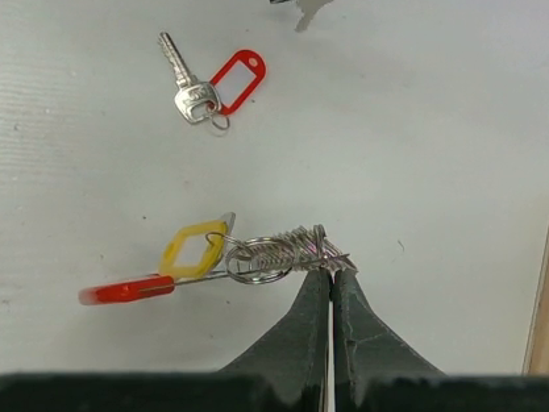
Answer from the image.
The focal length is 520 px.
Edge to edge, the red-tagged key seen at (x=241, y=74) spans 2.2 centimetres.
Along the camera's viewing axis, the red-tagged key seen at (x=241, y=74) is 30.8 centimetres out.
